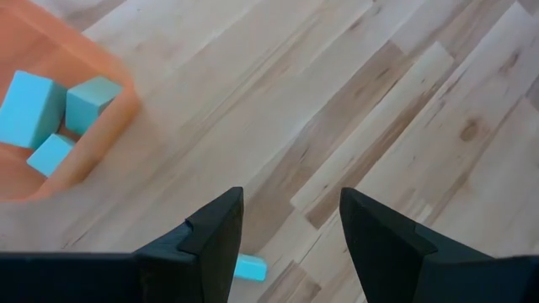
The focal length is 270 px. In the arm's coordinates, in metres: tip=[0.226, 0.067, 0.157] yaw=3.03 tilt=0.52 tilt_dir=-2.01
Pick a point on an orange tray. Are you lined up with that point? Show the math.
Orange tray: pixel (45, 50)
Going straight down, the gripper lands at: (251, 197)
Error right in the image ≈ -0.201 m
Error up in the image ≈ 0.141 m
Image right, in the arm's axes = (cos(yaw), sin(yaw)) = (cos(3.03), sin(3.03)) = (-0.994, 0.111)
Image up, in the arm's axes = (-sin(yaw), cos(yaw)) = (-0.111, -0.994)
Move = error right · image right + error up · image up = -0.201 · (-0.994, 0.111) + 0.141 · (-0.111, -0.994) = (0.184, -0.162) m
Goal = tip + move = (0.226, 0.067) + (0.184, -0.162) = (0.410, -0.095) m
Distance to move = √(0.184² + (-0.162)²) = 0.245 m
Lined up (within 0.02 m)? 0.245 ≥ 0.02, so no
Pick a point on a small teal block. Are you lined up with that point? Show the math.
Small teal block: pixel (90, 96)
Going straight down, the gripper lands at: (251, 197)
Error right in the image ≈ -0.147 m
Error up in the image ≈ 0.089 m
Image right, in the arm's axes = (cos(yaw), sin(yaw)) = (cos(3.03), sin(3.03)) = (-0.994, 0.111)
Image up, in the arm's axes = (-sin(yaw), cos(yaw)) = (-0.111, -0.994)
Move = error right · image right + error up · image up = -0.147 · (-0.994, 0.111) + 0.089 · (-0.111, -0.994) = (0.136, -0.105) m
Goal = tip + move = (0.226, 0.067) + (0.136, -0.105) = (0.362, -0.038) m
Distance to move = √(0.136² + (-0.105)²) = 0.172 m
Lined up (within 0.02 m)? 0.172 ≥ 0.02, so no
